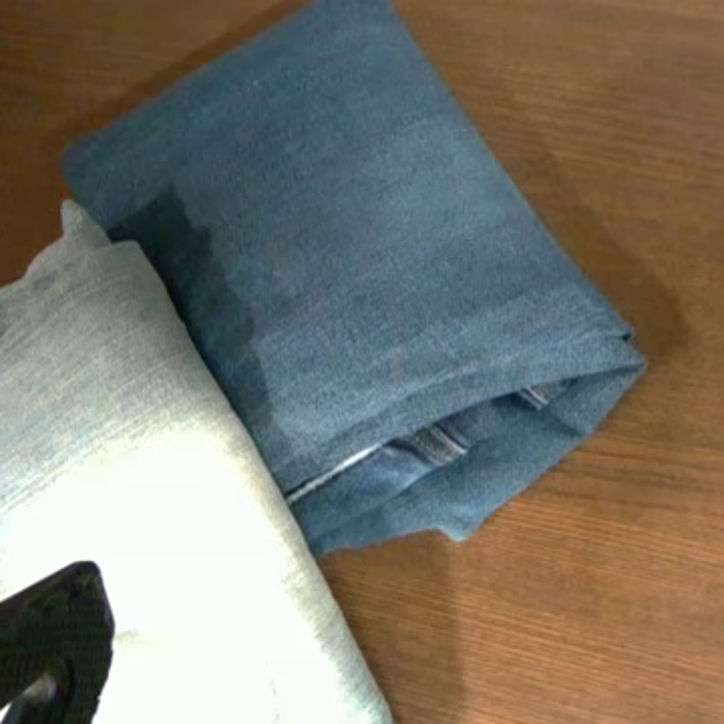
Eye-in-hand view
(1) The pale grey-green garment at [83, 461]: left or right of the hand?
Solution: left
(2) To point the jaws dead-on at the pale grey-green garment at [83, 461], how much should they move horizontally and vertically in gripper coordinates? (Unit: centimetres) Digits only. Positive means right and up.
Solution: (-13.3, -7.1)
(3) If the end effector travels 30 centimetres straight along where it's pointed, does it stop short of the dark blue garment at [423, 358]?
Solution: no
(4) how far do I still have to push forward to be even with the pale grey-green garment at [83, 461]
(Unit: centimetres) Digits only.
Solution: 13.6
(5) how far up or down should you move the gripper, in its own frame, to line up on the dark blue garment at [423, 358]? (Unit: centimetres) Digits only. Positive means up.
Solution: -4.0
